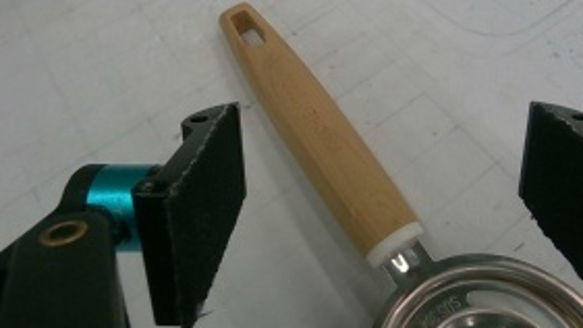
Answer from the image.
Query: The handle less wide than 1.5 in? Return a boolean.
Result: true
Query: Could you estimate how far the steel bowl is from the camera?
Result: The depth is 5.2 in.
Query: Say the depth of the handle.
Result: Around 5.9 in.
